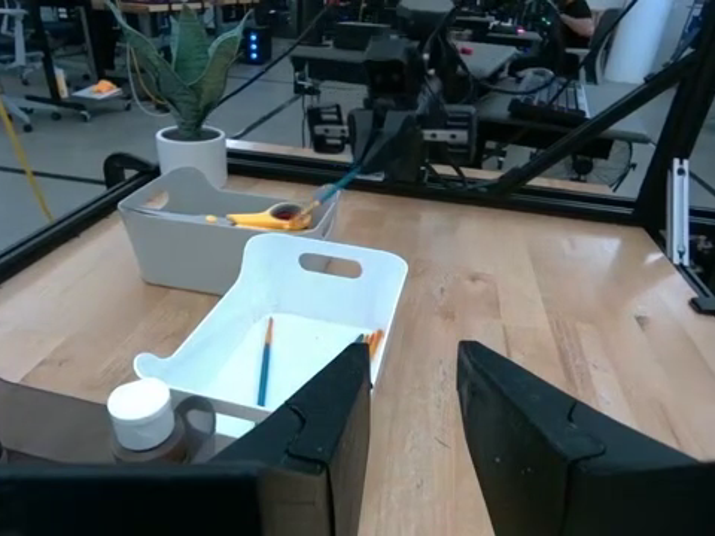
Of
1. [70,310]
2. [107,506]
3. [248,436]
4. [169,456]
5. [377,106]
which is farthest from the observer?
[377,106]

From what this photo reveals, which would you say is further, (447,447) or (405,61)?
(405,61)

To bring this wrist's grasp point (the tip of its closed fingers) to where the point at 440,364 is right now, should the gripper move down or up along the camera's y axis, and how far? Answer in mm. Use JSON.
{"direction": "down", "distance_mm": 63}

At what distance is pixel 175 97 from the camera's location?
0.648m

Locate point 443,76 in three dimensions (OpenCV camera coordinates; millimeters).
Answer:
(97, -216, 545)

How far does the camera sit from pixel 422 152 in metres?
0.507

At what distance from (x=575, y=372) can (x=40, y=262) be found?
1.786 ft

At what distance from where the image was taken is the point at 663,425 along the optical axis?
367 mm

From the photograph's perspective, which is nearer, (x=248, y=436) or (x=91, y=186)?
(x=248, y=436)

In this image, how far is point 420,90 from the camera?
0.498 metres

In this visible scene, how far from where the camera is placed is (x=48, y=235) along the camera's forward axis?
533 millimetres

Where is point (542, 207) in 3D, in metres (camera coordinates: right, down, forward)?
(0.274, -0.089, 0.709)

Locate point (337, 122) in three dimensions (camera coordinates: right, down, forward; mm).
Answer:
(-22, -158, 528)

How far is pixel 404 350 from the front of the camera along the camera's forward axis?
1.403 feet

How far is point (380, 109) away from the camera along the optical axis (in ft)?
1.629

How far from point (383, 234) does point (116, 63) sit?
4.685m

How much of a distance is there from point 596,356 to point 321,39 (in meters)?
0.986

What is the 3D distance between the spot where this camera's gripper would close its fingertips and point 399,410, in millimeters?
272

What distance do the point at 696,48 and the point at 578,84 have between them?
0.532m

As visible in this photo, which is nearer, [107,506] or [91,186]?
[107,506]

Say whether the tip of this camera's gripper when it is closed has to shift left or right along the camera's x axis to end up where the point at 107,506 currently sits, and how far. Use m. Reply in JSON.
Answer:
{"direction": "left", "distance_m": 0.030}

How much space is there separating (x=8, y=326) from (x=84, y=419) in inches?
7.81

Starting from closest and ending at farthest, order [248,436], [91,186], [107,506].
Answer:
[107,506] → [248,436] → [91,186]

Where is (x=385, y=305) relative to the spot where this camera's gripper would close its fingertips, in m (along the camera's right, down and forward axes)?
(0.013, 0.013, 0.319)

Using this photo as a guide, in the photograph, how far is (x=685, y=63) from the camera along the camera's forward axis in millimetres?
591

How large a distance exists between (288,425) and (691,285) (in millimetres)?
639

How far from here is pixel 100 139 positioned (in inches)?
139.94
